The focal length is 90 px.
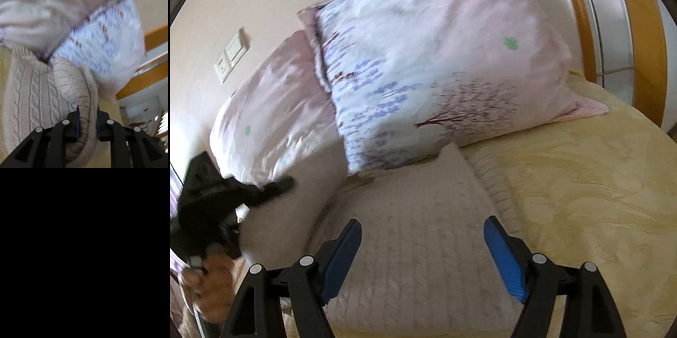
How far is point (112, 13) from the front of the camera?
0.188 m

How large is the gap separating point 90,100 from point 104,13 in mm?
234

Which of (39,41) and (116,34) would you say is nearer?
(39,41)

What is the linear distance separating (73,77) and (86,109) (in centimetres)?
5.4

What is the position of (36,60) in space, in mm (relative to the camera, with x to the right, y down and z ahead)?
(-104, -49, 168)

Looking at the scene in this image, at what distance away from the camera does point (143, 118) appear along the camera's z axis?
3633 mm

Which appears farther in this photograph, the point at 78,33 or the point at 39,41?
the point at 78,33

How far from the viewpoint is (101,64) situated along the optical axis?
26.0cm

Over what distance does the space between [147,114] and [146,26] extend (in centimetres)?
476.8

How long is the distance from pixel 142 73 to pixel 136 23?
5.039 feet

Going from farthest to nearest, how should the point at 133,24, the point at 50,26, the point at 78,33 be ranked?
the point at 133,24, the point at 78,33, the point at 50,26

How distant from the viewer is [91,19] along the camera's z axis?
0.192 metres

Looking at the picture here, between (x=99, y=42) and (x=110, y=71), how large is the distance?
0.353 ft

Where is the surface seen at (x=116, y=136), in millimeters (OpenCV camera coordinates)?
(26, 43, 60)

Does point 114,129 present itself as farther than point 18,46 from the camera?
No

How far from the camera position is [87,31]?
203mm

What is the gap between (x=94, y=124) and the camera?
0.101 meters

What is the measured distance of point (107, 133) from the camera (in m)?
0.071

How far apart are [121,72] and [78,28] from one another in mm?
224

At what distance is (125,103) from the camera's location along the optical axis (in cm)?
385.4

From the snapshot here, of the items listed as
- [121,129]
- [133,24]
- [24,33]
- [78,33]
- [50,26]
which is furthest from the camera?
[133,24]

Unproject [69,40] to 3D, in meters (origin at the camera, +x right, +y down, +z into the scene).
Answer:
(-0.038, -0.112, 0.207)

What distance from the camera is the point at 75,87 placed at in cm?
13.1
